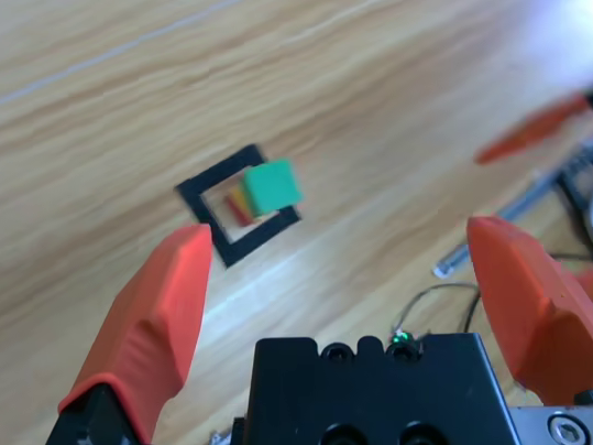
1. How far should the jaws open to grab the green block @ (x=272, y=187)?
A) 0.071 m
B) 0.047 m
B
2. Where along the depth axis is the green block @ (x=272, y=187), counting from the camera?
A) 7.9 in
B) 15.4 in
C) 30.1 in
B
